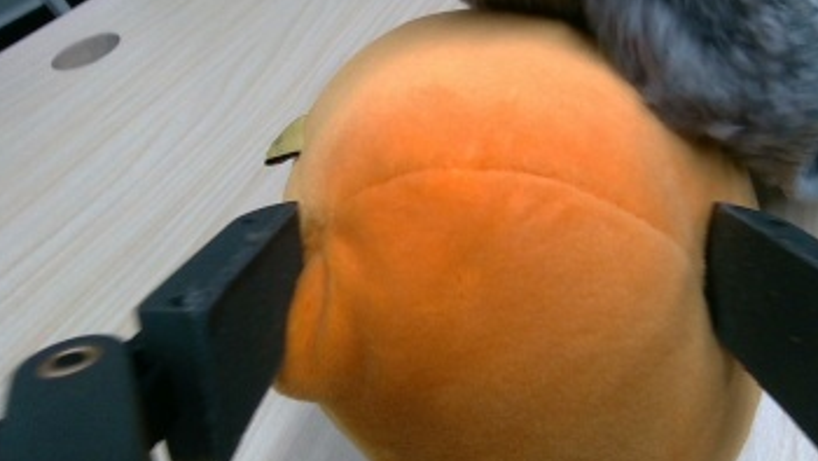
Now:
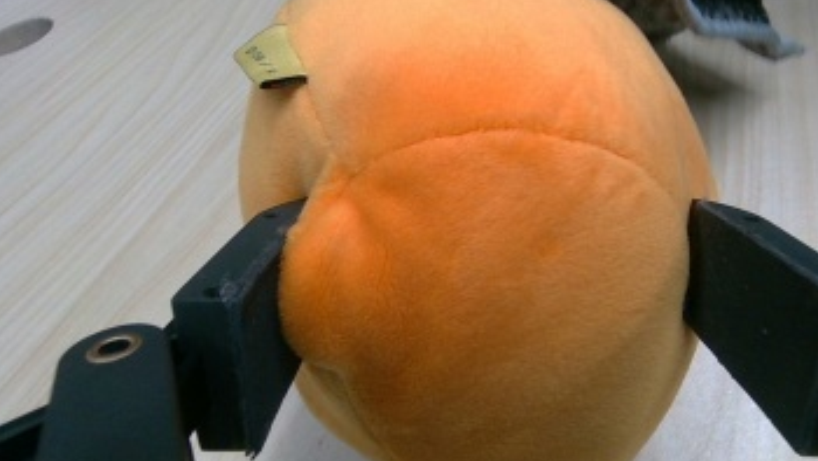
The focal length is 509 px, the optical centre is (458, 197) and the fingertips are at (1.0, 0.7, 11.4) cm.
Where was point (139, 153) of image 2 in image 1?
[189, 174]
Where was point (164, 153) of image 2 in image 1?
[213, 176]
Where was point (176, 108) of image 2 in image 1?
[226, 131]
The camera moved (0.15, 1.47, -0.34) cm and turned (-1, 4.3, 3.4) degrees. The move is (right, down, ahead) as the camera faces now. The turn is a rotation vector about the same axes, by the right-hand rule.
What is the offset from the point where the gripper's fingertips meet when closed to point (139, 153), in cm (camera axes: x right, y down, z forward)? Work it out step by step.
In image 1: (189, 174)
Lens distortion: small
With the camera's turn undone = (189, 174) rotated by (1, -4.3, -3.4) degrees = (137, 182)
Disparity in y = 182 - 153 = 29 px
Pixels from centre = 182 - 197 = -15 px
Depth = (focal length × move down - pixels from centre × move ahead) / disparity = (509 × 1.47 - (-15) × (-0.34)) / 29 = (748.23 - 5.1) / 29 = 743.13 / 29 = 25.6 cm
Right of the camera ≈ -16.2 cm
Down from the camera ≈ -2.2 cm
From the fingertips = (right, down, depth) - fingertips = (-16.2, -2.2, 25.6) - (1.0, 0.7, 11.4) = (-17.2, -2.9, 14.2) cm
Between the fingers? no
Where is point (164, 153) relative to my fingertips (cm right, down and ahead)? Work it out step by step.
In image 1: (213, 176)
Lens distortion: small
With the camera's turn undone = (213, 176) rotated by (1, -4.3, -3.4) degrees = (163, 182)
Disparity in y = 182 - 153 = 29 px
Pixels from centre = 182 - 197 = -15 px
Depth = (focal length × move down - pixels from centre × move ahead) / disparity = (509 × 1.47 - (-15) × (-0.34)) / 29 = (748.23 - 5.1) / 29 = 743.13 / 29 = 25.6 cm
Right of the camera = (x - centre x) × depth / focal length = (164 - 458) × 25.6 / 509 = -14.8 cm
Down from the camera = (y - centre y) × depth / focal length = (153 - 197) × 25.6 / 509 = -2.2 cm
From the fingertips = (right, down, depth) - fingertips = (-14.8, -2.2, 25.6) - (1.0, 0.7, 11.4) = (-15.8, -2.9, 14.2) cm
Between the fingers? no
